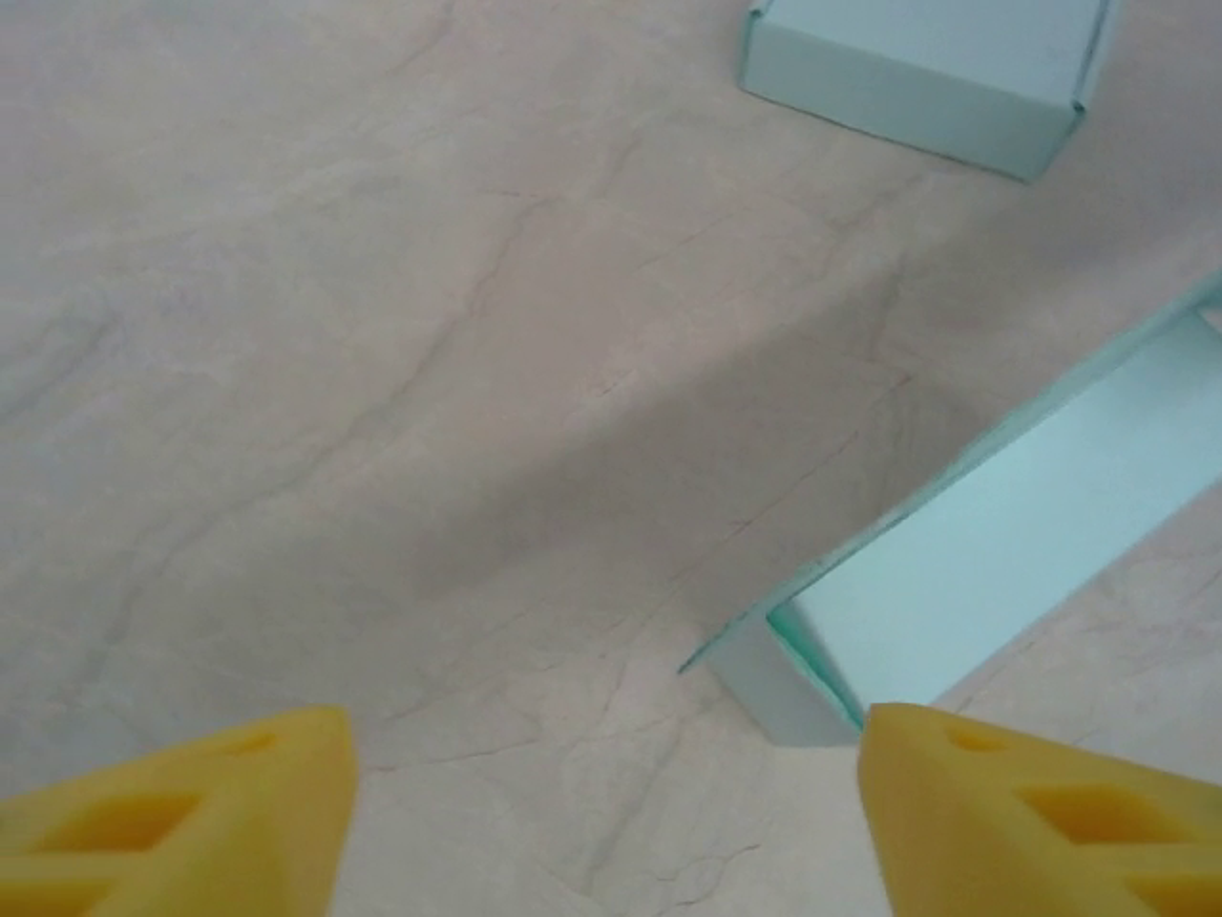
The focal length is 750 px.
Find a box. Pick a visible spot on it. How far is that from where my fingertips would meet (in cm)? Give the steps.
Where the fingertips would meet: at (606, 744), depth ≈ 9.3 cm
Box: at (969, 81), depth ≈ 32.5 cm
Ahead = object depth − fingertip depth = 32.5 − 9.3 = 23.2 cm
Right of the fingertips ≈ 16.1 cm
Down from the fingertips ≈ -20.2 cm
Total distance = √(ahead² + right² + down²) = √(23.2² + 16.1² + (-20.2)²) = 34.7 cm
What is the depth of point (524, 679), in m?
0.275
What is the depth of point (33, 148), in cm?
37.7
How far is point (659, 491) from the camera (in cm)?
30.1
